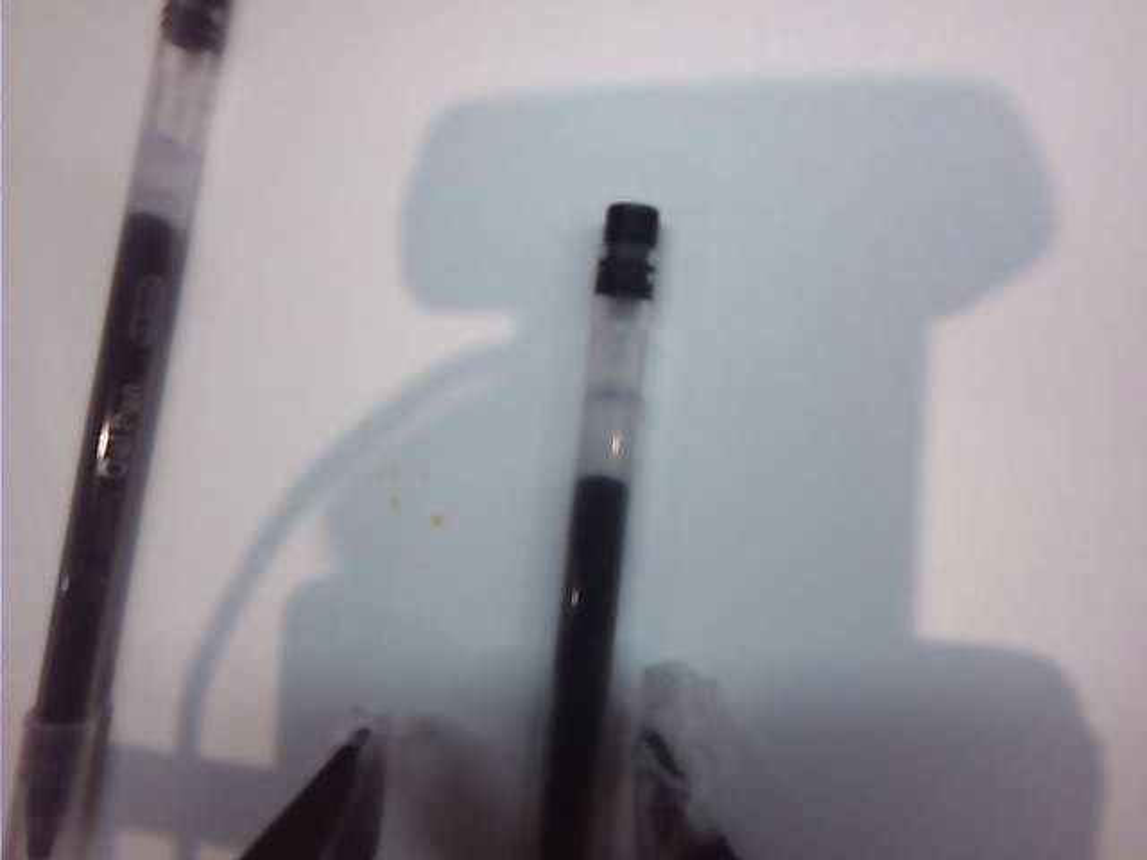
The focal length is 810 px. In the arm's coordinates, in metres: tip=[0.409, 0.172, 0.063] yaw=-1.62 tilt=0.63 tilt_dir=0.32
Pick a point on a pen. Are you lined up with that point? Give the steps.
Pen: pixel (601, 538)
Where the gripper would land if it went straight down: (548, 705)
Gap right in the picture ~ 0.007 m
Gap up in the picture ~ 0.023 m
Picture right, in the arm's axes = (cos(yaw), sin(yaw)) = (cos(-1.62), sin(-1.62)) = (-0.049, -0.999)
Picture up, in the arm's axes = (-sin(yaw), cos(yaw)) = (0.999, -0.049)
Move = gap right * picture right + gap up * picture up = 0.007 * (-0.049, -0.999) + 0.023 * (0.999, -0.049) = (0.023, -0.008) m
Target = tip + move = (0.409, 0.172) + (0.023, -0.008) = (0.432, 0.164) m
Distance to move = sqrt(0.023**2 + (-0.008)**2) = 0.024 m
Lined up (within 0.02 m)? 0.024 >= 0.02, so no
